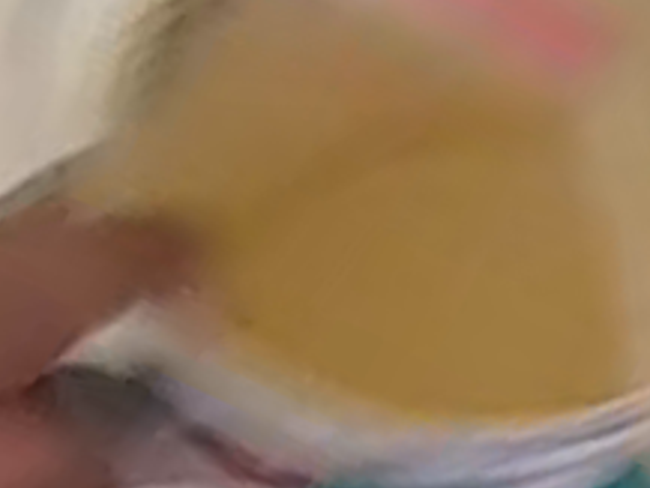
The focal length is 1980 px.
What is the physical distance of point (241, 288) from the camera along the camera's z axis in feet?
2.134

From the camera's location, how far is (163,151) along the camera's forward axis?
2.032 ft

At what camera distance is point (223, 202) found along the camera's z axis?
0.639 meters

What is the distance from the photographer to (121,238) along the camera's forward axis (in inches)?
16.72

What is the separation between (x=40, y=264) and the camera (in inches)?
16.37

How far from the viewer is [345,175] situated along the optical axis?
645mm

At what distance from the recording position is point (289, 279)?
655mm

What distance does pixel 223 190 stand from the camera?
0.636 metres

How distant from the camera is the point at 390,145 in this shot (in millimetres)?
644
